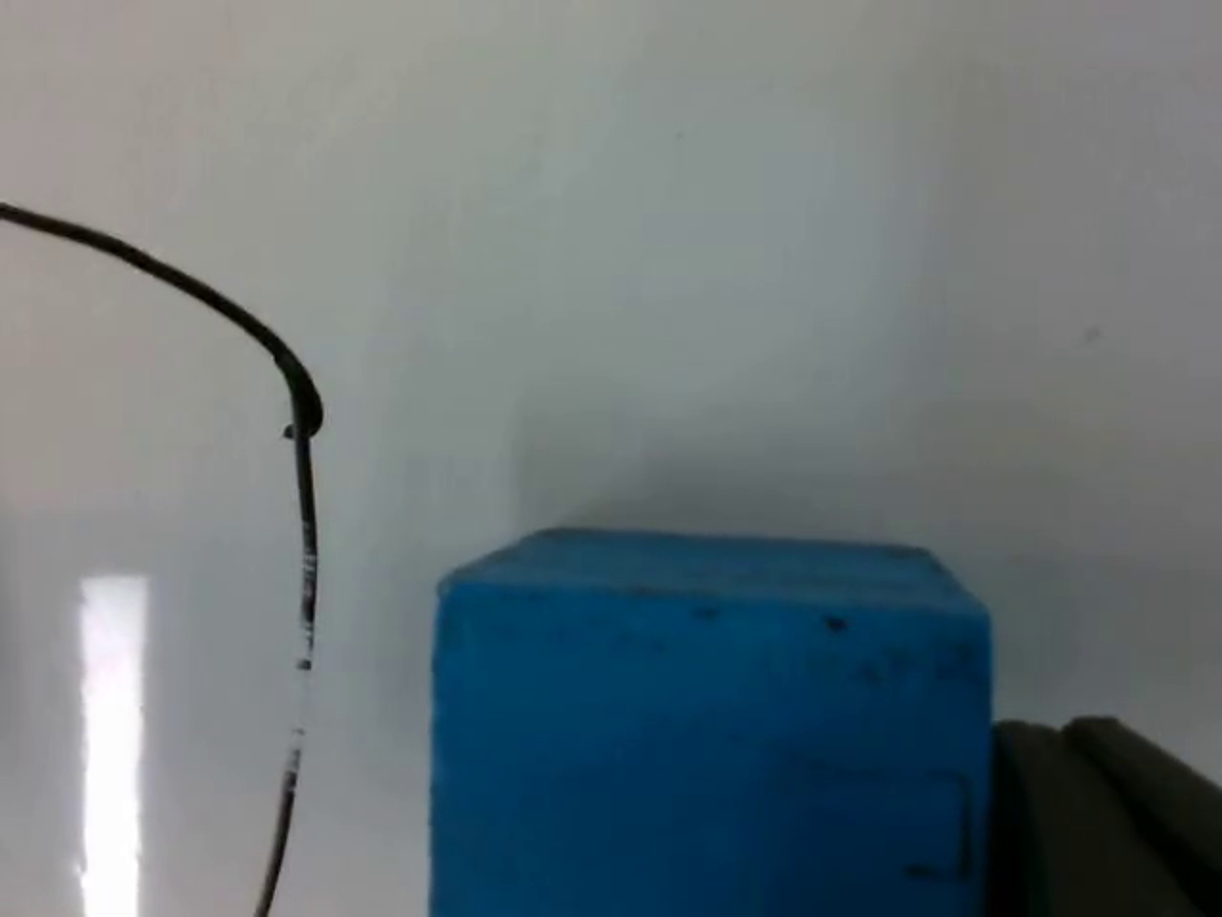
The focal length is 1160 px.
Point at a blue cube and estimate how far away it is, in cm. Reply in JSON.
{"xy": [711, 726], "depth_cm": 10.3}
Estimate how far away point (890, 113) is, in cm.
14.7
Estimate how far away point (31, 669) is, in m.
0.17
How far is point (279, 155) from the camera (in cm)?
16.1
